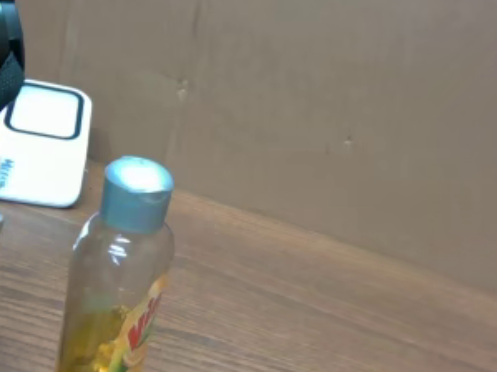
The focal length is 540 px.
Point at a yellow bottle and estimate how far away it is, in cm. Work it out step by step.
Position in the image: (123, 246)
Edges: (66, 300), (152, 321)
Apparent size = sqrt((152 - 66)^2 + (321 - 300)^2) = 89 px
Real size: about 4.1 cm
Distance from the camera = focal length * real size / apparent size = 540 * 4.1 / 89 = 24.9 cm
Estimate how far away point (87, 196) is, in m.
0.568
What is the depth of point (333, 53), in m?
0.561
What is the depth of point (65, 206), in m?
0.533
